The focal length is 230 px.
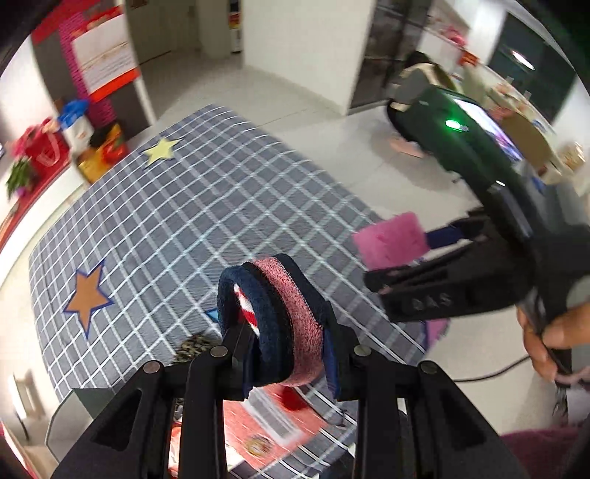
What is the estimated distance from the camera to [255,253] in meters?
0.327

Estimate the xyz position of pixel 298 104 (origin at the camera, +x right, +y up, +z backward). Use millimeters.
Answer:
(71, 1121, -1460)

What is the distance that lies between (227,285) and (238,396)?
0.188 ft

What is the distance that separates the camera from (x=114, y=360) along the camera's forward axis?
238mm

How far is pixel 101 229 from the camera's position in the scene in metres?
0.328

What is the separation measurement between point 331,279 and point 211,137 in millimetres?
392

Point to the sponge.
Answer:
(391, 240)

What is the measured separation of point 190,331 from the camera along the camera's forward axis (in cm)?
27.3

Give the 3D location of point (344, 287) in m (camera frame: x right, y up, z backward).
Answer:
(0.078, -0.051, -0.311)

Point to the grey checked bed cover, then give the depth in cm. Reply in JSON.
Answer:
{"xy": [221, 206], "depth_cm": 35.8}

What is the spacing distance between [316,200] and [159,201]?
0.283 metres

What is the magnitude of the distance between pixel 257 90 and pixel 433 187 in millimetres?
1557

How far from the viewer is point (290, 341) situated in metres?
0.086

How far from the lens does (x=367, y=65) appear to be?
1.080m

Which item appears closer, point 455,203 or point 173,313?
point 173,313

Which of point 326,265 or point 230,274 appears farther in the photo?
point 326,265

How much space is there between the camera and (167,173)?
0.389 m

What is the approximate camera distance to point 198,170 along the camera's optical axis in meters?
0.393
